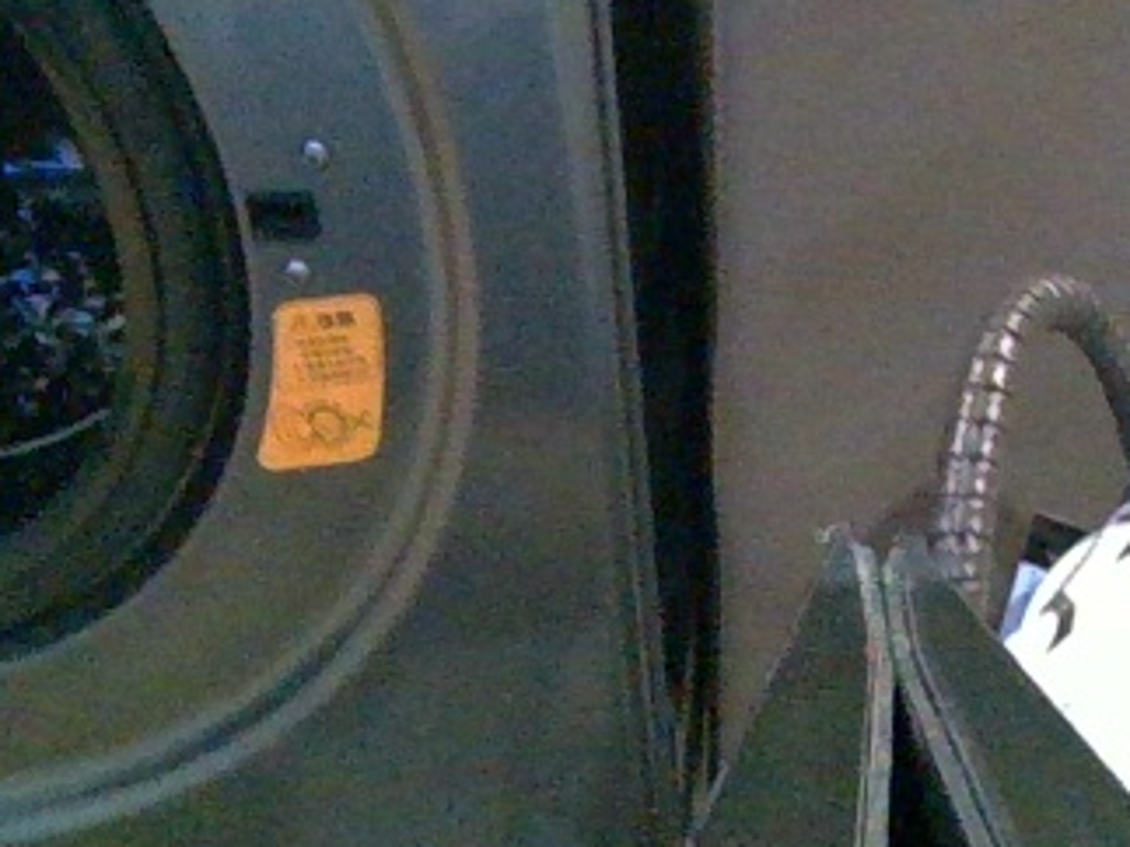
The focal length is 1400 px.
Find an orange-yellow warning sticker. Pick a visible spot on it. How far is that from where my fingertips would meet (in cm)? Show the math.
Where the fingertips would meet: at (834, 571), depth: about 10.0 cm
Orange-yellow warning sticker: at (323, 414), depth: about 41.6 cm
Forward = object depth - fingertip depth = 41.6 - 10.0 = 31.6 cm
Right of the fingertips: about -12.8 cm
Down from the fingertips: about 2.4 cm
Total distance = sqrt(forward^2 + right^2 + down^2) = sqrt(31.6^2 + (-12.8)^2 + 2.4^2) = 34.2 cm
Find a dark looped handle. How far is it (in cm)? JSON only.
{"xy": [1054, 302], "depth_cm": 27.4}
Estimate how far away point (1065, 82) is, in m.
0.373
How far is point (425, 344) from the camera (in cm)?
40.1
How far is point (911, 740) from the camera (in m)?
0.079
